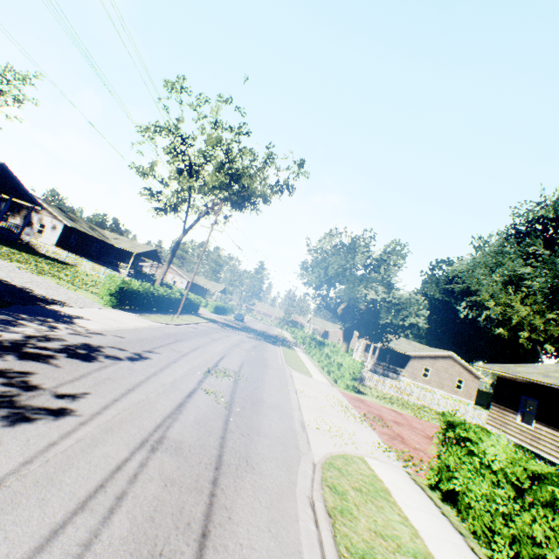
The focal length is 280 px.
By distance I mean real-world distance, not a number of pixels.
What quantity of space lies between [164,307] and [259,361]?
44.1ft

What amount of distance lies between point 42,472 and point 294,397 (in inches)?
384

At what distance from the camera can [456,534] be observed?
5.79 meters

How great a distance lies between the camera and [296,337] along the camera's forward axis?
55.6 metres

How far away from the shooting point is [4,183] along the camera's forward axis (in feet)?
84.4

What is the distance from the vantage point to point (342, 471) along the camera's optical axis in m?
6.85

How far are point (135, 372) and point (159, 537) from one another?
240 inches

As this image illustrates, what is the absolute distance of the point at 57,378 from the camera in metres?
6.71

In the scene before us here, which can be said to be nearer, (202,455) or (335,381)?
(202,455)

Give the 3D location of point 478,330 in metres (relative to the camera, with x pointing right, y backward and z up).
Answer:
(37.64, -52.94, -9.68)

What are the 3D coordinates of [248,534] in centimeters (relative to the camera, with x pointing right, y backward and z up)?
(-45, -408, -373)

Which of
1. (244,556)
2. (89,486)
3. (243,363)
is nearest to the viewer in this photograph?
(244,556)

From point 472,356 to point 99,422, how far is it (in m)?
74.9

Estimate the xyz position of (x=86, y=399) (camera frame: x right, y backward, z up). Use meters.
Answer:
(-4.29, -6.22, -2.67)

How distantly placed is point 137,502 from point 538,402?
66.2 feet

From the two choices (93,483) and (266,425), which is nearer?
(93,483)

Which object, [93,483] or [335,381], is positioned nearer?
[93,483]

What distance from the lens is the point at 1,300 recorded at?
11500 millimetres

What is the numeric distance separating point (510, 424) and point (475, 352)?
5505 cm

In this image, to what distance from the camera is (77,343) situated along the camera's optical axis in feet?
31.5

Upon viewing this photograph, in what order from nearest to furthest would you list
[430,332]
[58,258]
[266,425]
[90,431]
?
1. [90,431]
2. [266,425]
3. [58,258]
4. [430,332]

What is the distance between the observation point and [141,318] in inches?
746

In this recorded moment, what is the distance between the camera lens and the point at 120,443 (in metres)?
5.13
